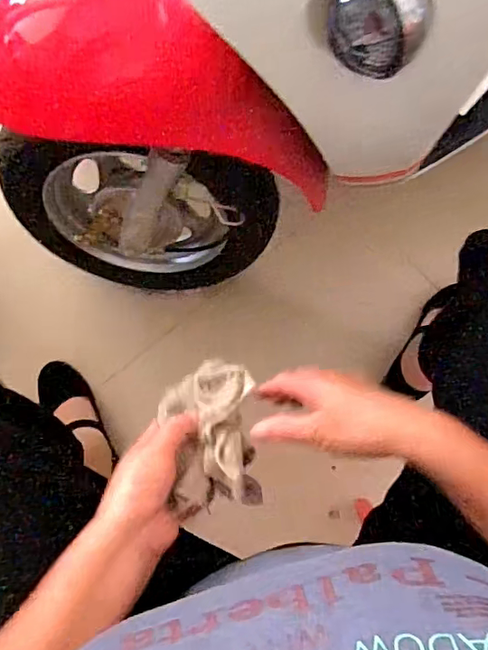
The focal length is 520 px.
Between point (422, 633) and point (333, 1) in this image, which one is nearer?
point (422, 633)

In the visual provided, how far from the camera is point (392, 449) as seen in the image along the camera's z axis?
379mm

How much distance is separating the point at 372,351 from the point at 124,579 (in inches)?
26.66

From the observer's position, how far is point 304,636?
0.745 feet

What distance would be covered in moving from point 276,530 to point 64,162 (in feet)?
2.20

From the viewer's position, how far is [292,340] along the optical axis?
39.13 inches

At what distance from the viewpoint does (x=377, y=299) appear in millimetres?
950

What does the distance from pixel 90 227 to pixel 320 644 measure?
0.68 metres

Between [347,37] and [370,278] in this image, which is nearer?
[347,37]

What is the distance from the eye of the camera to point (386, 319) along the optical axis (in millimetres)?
948

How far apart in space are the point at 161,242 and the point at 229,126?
27.1 cm

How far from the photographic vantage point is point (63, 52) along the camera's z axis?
1.812 ft

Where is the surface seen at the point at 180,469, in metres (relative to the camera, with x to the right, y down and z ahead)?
(-0.053, 0.121, 0.430)

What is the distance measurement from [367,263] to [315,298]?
0.12 metres

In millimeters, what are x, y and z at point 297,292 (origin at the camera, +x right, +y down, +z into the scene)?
(103, -63, 988)

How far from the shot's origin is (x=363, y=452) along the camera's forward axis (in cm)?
39.1

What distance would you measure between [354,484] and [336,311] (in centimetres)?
31.4

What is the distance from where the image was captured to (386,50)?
0.33 metres

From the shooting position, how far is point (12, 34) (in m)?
0.53

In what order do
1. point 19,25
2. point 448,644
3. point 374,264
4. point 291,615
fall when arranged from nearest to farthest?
1. point 448,644
2. point 291,615
3. point 19,25
4. point 374,264

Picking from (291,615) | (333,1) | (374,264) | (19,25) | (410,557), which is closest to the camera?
(291,615)

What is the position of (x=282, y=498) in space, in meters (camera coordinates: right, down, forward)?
(0.066, 0.301, 0.894)

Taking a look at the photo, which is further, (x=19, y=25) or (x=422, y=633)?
(x=19, y=25)
